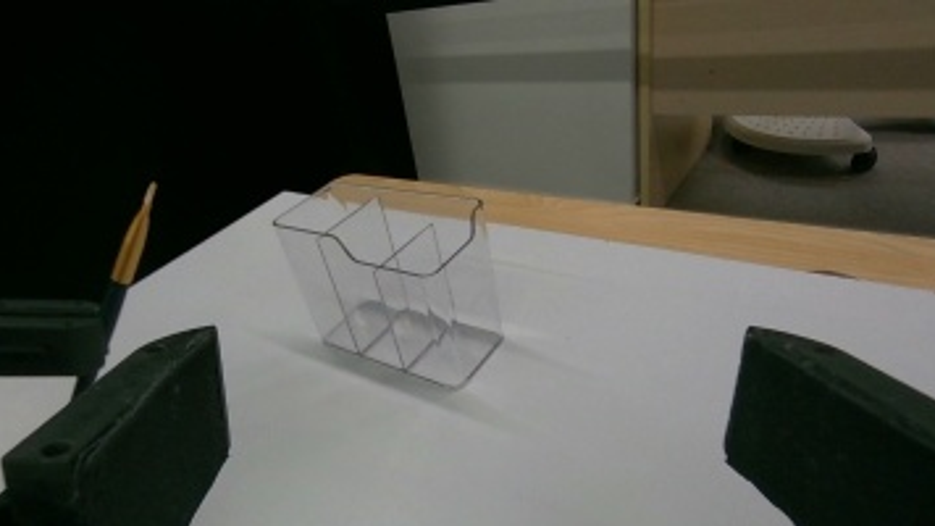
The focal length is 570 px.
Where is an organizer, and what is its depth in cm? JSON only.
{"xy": [384, 227], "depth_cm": 38.0}
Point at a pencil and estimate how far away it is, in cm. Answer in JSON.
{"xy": [124, 266], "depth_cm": 22.5}
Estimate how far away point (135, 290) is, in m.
0.559
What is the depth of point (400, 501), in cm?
29.3
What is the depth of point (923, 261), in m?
0.381
